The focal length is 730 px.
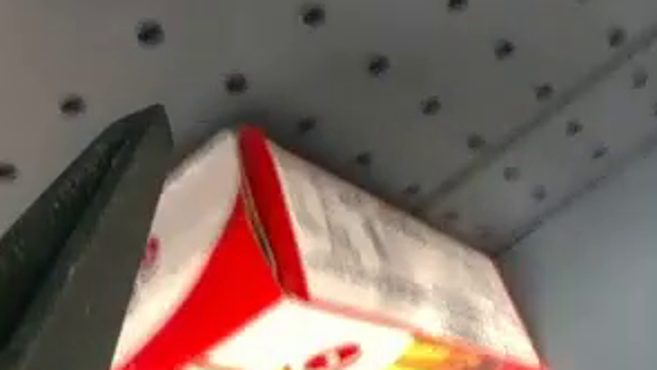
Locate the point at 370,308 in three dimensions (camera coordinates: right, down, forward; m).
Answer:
(0.010, 0.029, 0.170)

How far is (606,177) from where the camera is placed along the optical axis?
0.248m

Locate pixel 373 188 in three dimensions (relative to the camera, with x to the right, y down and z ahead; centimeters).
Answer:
(1.3, 0.1, 21.6)

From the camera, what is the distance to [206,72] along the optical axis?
6.49 inches

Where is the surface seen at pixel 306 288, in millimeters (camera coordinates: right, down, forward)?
(-4, 22, 153)

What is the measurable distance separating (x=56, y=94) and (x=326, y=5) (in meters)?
0.060

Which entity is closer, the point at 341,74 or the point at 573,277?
the point at 341,74

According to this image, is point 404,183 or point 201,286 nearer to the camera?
point 201,286

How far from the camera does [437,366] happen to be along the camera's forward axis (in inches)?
7.95

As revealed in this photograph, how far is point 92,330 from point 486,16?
120 mm

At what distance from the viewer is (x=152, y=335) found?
163 mm

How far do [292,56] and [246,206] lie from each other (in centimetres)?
3.7

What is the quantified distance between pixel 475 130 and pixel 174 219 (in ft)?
0.291

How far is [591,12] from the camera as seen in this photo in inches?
7.29

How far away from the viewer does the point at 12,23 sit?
14.2 cm

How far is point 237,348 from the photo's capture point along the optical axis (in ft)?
0.513

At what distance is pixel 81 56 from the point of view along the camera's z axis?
0.152m

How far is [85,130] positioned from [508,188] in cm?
13.3

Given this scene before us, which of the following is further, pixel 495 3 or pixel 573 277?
pixel 573 277

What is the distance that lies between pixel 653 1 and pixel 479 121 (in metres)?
0.057

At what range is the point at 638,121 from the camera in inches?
8.96
